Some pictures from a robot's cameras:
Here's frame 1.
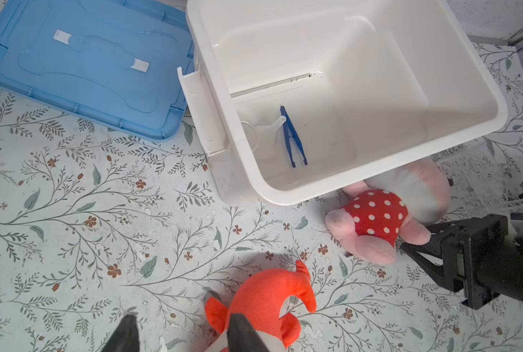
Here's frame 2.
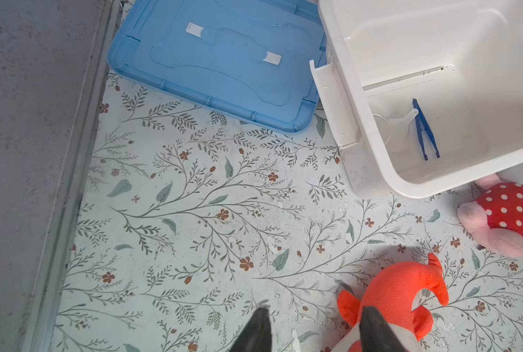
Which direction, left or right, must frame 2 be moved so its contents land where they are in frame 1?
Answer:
Left
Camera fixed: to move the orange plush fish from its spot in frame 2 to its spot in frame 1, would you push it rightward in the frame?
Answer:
No
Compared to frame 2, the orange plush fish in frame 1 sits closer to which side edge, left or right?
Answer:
Left
